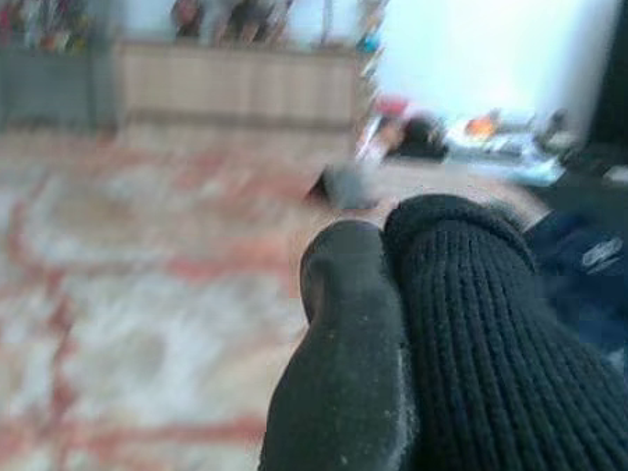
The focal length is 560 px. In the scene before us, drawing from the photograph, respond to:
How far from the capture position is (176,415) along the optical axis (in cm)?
29.6

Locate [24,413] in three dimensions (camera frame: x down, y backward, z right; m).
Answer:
(0.089, -0.289, -0.145)

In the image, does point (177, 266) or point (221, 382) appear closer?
point (221, 382)

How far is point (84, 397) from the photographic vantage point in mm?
304

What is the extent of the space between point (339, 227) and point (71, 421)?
0.241 m

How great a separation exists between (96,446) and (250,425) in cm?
7.3

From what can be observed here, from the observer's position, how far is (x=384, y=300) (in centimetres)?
7.3

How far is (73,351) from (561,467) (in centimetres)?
32.8

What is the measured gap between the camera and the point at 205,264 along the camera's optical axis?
47.3cm

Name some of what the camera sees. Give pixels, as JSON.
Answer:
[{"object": "ribbed knit cloth", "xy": [511, 386]}]

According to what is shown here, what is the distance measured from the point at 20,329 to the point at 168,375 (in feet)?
0.351

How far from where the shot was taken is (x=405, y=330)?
0.069m

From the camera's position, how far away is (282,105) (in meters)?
1.298

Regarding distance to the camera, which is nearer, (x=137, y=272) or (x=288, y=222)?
(x=137, y=272)

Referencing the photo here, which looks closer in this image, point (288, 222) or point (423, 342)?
point (423, 342)

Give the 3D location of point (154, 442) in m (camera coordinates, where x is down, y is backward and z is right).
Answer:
(0.101, -0.276, -0.077)

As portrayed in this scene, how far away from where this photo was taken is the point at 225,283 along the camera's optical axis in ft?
1.453

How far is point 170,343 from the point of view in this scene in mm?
358
